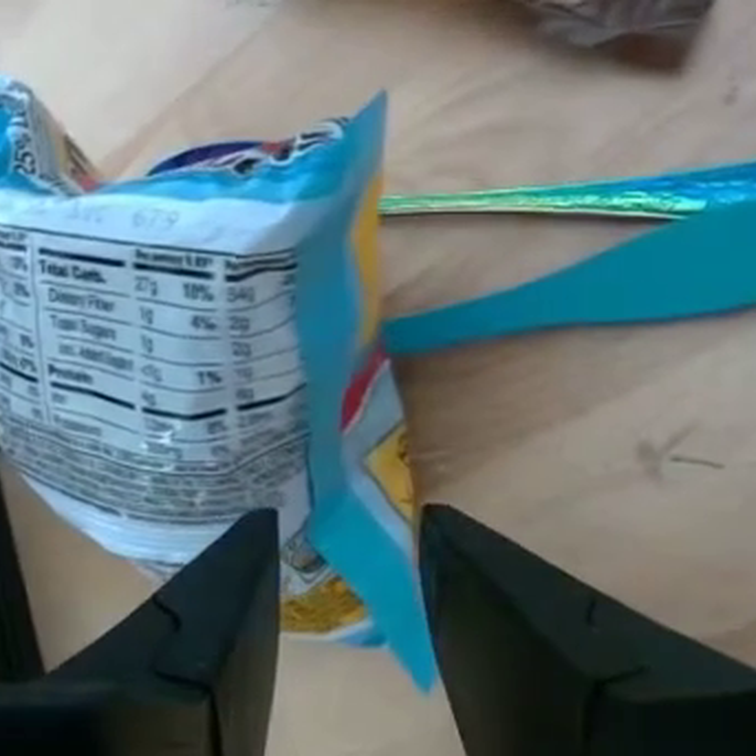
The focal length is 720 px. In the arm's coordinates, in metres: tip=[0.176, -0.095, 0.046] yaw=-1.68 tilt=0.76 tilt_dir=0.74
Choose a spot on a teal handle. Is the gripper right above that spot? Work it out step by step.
Teal handle: at (735, 256)
Where the gripper would land: (470, 518)
Offset right in the picture ≈ 0.052 m
Offset up in the picture ≈ 0.048 m
Picture right, in the arm's axes = (cos(yaw), sin(yaw)) = (cos(-1.68), sin(-1.68)) = (-0.109, -0.994)
Picture up, in the arm's axes = (-sin(yaw), cos(yaw)) = (0.994, -0.109)
Move = offset right * picture right + offset up * picture up = 0.052 * (-0.109, -0.994) + 0.048 * (0.994, -0.109) = (0.042, -0.057) m
Target = tip + move = (0.176, -0.095) + (0.042, -0.057) = (0.218, -0.152) m
Distance to move = sqrt(0.042^2 + (-0.057)^2) = 0.071 m
Lined up (within 0.02 m)? 0.071 >= 0.02, so no
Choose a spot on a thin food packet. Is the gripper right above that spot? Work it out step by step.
Thin food packet: at (190, 386)
Where the gripper would land: (470, 518)
Offset right in the picture ≈ -0.014 m
Offset up in the picture ≈ 0.021 m
Picture right, in the arm's axes = (cos(yaw), sin(yaw)) = (cos(-1.68), sin(-1.68)) = (-0.109, -0.994)
Picture up, in the arm's axes = (-sin(yaw), cos(yaw)) = (0.994, -0.109)
Move = offset right * picture right + offset up * picture up = -0.014 * (-0.109, -0.994) + 0.021 * (0.994, -0.109) = (0.022, 0.012) m
Target = tip + move = (0.176, -0.095) + (0.022, 0.012) = (0.198, -0.083) m
Distance to move = sqrt(0.022^2 + 0.012^2) = 0.025 m
Lined up (within 0.02 m)? 0.025 >= 0.02, so no
